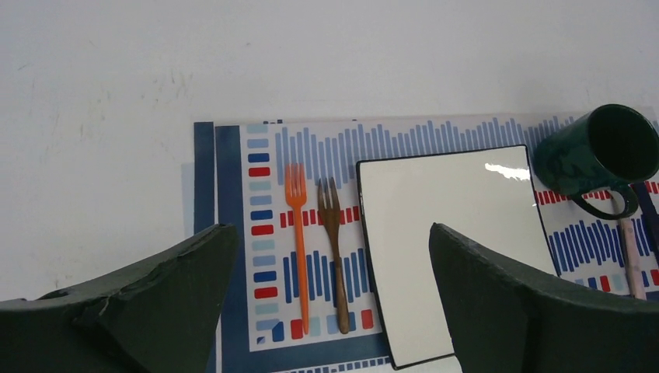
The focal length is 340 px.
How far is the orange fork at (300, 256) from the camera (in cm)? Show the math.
True size ≈ 18.1 cm
Opposite edges: (293, 164), (307, 333)
Size in pixels = √((307 - 293)² + (333 - 164)²) = 170 px
Depth = focal length × true size / size in pixels = 340 × 18.1 / 170 = 36.2 cm
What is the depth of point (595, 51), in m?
0.49
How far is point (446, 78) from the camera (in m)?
0.45
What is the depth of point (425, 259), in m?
0.36
